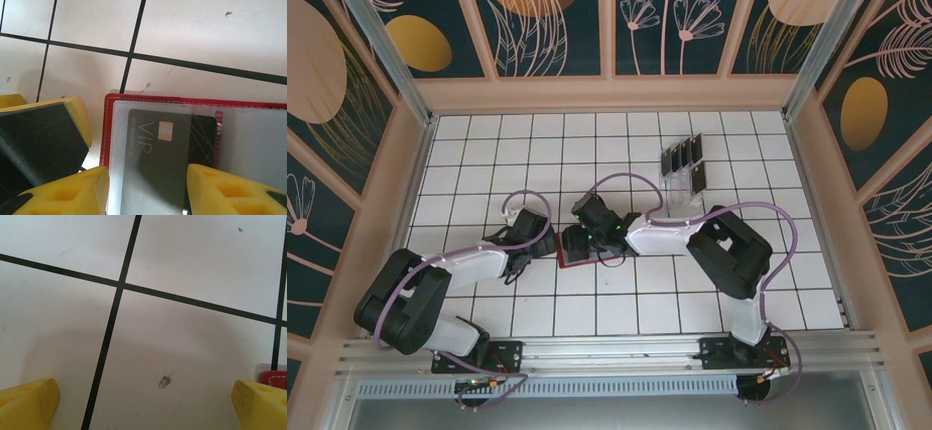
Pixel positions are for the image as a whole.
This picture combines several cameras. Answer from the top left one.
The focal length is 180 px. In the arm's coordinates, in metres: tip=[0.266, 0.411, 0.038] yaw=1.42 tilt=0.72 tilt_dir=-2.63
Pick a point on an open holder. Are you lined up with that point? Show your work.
Open holder: pixel (107, 134)
Going straight down, the gripper lands at: (156, 169)
Offset right in the picture ≈ -0.039 m
Offset up in the picture ≈ 0.020 m
Picture right, in the arm's axes = (cos(yaw), sin(yaw)) = (cos(1.42), sin(1.42)) = (0.150, 0.989)
Picture up, in the arm's axes = (-sin(yaw), cos(yaw)) = (-0.989, 0.150)
Move = offset right * picture right + offset up * picture up = -0.039 * (0.150, 0.989) + 0.020 * (-0.989, 0.150) = (-0.026, -0.036) m
New position = tip + move = (0.266, 0.411) + (-0.026, -0.036) = (0.240, 0.375) m
Distance to move = sqrt((-0.026)^2 + (-0.036)^2) = 0.044 m
Lined up (within 0.02 m)? 0.044 >= 0.02, so no
